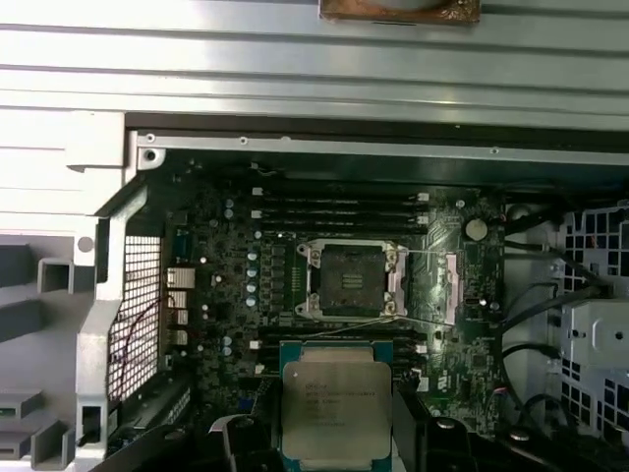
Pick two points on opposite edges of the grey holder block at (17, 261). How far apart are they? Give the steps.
True size ≈ 3.7 cm
Opposite edges: (17, 244), (17, 284)
Apparent size = 284 − 244 = 40 px
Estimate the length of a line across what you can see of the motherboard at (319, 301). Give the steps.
True size ≈ 30.1 cm
Opposite edges: (169, 292), (501, 313)
Apparent size = √((501 − 169)² + (313 − 292)²) = 333 px
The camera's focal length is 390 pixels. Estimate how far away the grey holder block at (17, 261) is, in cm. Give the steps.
Distance from the camera = focal length × true size / apparent size = 390 × 3.7 / 40 = 36.1 cm
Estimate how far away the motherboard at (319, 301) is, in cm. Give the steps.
Distance from the camera = focal length × true size / apparent size = 390 × 30.1 / 333 = 35.3 cm
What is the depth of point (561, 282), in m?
0.374
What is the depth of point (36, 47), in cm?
37.4
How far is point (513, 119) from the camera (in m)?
0.385
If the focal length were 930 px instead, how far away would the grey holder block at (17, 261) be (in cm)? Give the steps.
Distance from the camera = focal length × true size / apparent size = 930 × 3.7 / 40 = 86.0 cm
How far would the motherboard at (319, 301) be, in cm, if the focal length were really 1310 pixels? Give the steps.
Distance from the camera = focal length × true size / apparent size = 1310 × 30.1 / 333 = 118.4 cm
